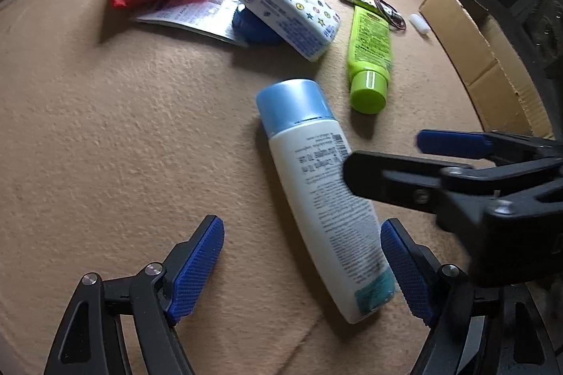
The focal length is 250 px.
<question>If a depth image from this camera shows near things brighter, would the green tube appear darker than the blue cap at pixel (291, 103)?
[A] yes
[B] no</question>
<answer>[A] yes</answer>
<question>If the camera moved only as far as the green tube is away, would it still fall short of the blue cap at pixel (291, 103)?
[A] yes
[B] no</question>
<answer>[B] no</answer>
